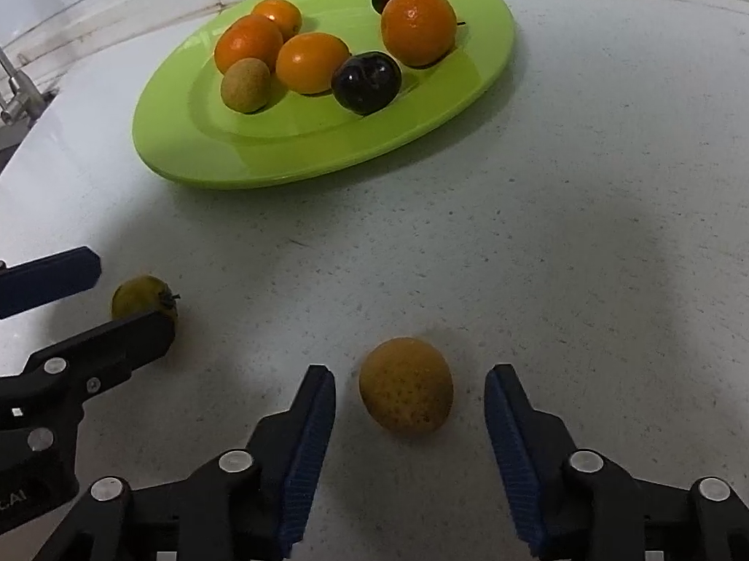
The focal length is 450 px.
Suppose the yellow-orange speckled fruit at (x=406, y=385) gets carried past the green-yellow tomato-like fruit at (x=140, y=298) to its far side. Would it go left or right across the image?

left

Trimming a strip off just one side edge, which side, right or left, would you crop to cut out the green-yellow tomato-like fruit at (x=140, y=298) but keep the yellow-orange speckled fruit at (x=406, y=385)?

left

